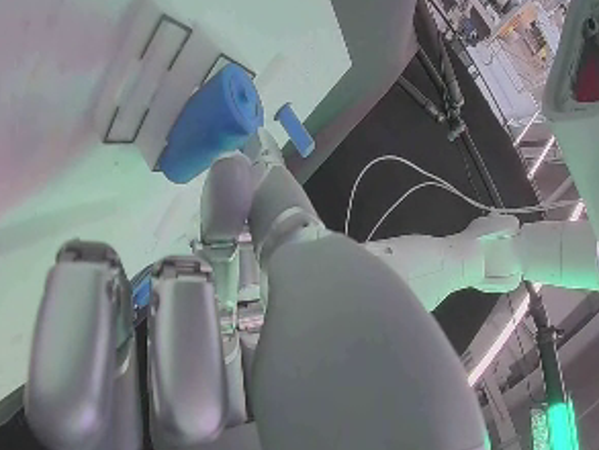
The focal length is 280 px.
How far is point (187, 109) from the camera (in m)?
0.124
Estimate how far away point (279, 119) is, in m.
0.239
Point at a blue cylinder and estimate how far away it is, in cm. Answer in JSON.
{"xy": [223, 113], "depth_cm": 11.9}
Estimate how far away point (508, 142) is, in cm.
117.9
